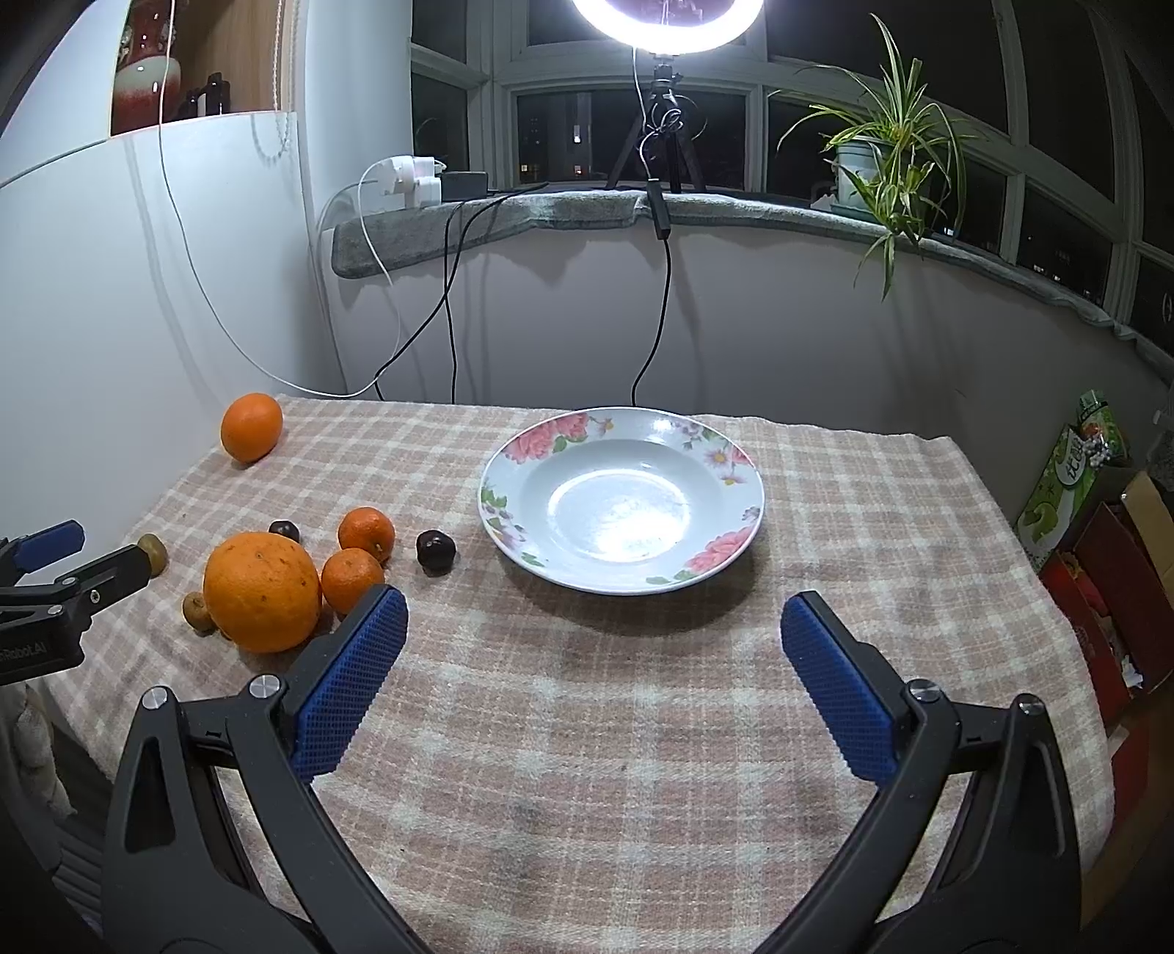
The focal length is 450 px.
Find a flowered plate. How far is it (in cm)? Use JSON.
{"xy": [617, 501], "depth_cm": 30.2}
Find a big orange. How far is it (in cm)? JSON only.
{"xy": [263, 594], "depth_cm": 17.6}
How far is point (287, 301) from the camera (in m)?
0.49
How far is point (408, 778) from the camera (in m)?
0.15
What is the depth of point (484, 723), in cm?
17.8
